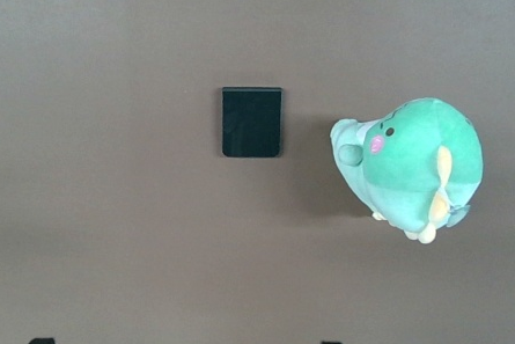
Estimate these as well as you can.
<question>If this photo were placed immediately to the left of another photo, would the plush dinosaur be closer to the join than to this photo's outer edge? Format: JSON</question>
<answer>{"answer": "yes"}</answer>
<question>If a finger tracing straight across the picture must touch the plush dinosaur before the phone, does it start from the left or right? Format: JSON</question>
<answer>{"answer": "right"}</answer>
